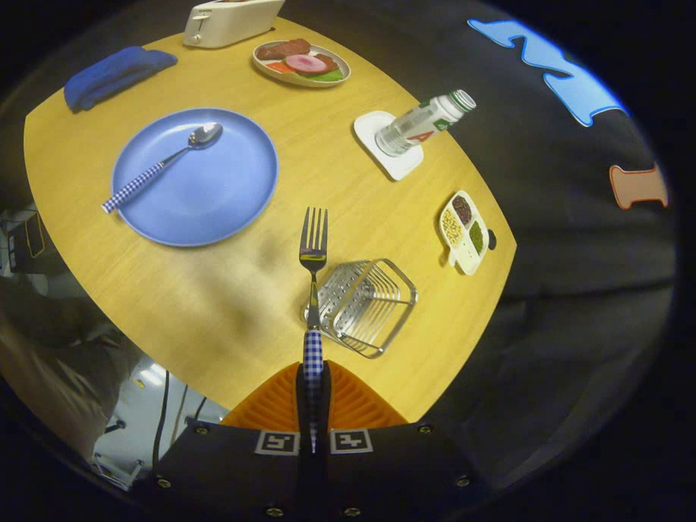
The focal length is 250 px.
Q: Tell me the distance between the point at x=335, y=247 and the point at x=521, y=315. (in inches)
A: 26 inches
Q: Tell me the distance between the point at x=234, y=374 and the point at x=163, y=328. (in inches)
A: 4 inches
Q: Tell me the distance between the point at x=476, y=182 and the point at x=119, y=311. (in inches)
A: 31 inches
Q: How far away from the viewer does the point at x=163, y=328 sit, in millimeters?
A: 214 millimeters
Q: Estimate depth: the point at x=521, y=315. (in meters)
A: 0.62 meters
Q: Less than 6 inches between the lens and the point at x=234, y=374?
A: No
